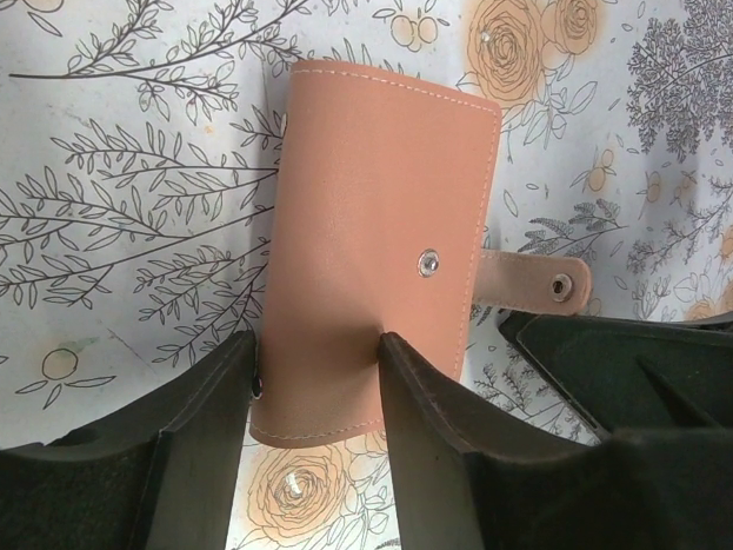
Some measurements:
depth reading for the spot at pixel [353, 191]: 13.8 cm
depth reading for the spot at pixel [182, 138]: 13.0 cm
depth reading for the spot at pixel [705, 260]: 30.3 cm
depth reading for the spot at pixel [239, 415]: 12.3 cm
depth reading for the spot at pixel [20, 238]: 11.2 cm
depth reading for the spot at pixel [26, 319]: 11.6 cm
dist the spot at pixel [20, 238] to the spot at pixel [239, 415]: 6.7 cm
the spot at pixel [338, 230] depth: 13.8 cm
